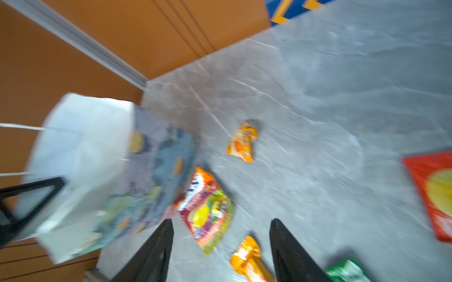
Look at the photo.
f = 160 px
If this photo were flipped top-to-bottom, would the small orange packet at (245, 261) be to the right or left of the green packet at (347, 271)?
left
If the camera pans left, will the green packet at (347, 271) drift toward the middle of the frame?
no
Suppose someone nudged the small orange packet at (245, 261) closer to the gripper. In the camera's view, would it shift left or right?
left
